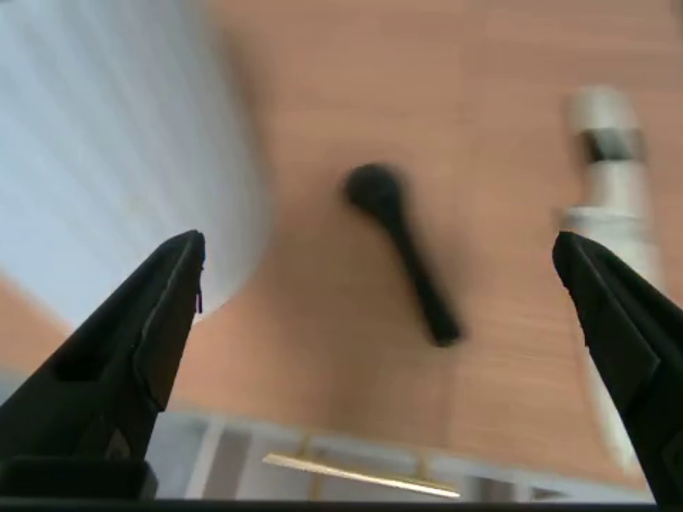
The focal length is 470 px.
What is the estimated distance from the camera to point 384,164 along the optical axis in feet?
1.270

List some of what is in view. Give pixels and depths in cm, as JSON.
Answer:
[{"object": "knife", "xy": [613, 185], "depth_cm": 35.7}, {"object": "spoon", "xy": [416, 266], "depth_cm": 30.8}]

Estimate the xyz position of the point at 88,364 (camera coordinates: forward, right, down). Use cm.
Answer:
(8.1, -4.4, 1.9)

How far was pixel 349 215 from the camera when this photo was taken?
1.157 feet

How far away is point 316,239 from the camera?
34.2cm

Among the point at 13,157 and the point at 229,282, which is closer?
the point at 13,157

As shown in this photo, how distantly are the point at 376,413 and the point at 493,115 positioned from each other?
288 mm

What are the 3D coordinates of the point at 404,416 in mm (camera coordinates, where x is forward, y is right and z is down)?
(274, 37, 95)

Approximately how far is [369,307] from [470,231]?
0.102 m

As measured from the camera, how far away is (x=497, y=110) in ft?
1.388

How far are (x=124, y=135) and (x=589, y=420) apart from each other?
286 millimetres

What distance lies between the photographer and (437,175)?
1.249ft

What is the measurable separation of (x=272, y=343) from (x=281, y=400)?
0.121 ft

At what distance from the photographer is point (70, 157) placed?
0.556ft

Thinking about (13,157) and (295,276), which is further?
(295,276)

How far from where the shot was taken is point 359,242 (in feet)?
1.117

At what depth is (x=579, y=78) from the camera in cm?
44.3

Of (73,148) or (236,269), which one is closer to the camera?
(73,148)
